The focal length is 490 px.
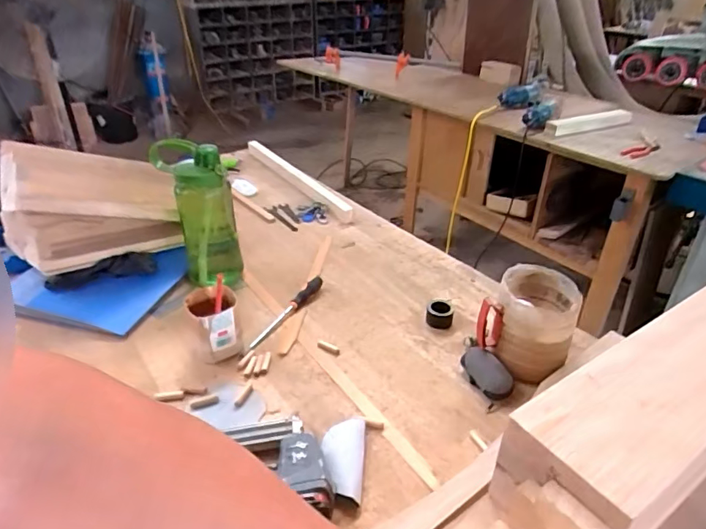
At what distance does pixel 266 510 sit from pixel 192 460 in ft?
0.152

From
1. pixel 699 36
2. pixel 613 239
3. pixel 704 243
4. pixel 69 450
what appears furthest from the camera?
pixel 699 36

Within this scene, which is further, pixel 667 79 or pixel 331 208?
pixel 667 79

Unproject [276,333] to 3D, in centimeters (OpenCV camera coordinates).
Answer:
(-13.0, 11.7, 83.4)

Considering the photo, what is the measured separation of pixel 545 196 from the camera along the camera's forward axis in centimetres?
195.8

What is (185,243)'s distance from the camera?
3.167ft

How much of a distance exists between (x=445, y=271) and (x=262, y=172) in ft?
2.151

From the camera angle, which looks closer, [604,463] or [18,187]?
[604,463]

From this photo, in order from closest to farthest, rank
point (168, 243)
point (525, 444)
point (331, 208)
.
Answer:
1. point (525, 444)
2. point (168, 243)
3. point (331, 208)

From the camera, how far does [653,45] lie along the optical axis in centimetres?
210.3

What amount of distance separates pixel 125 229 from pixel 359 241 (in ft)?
1.577

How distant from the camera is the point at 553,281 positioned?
0.781 metres

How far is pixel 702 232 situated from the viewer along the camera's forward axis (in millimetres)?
1493

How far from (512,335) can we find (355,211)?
0.579 meters

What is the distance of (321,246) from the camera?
106.6 centimetres

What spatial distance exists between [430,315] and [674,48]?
190.6cm

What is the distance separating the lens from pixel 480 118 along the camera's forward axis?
1919mm

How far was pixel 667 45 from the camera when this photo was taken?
2001 mm

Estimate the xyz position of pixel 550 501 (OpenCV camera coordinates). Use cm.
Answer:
(16.5, 19.7, 40.8)

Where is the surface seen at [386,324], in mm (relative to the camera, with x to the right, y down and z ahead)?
(59, 105, 856)

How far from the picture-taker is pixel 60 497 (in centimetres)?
20.5

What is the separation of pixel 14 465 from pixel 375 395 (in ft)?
1.827
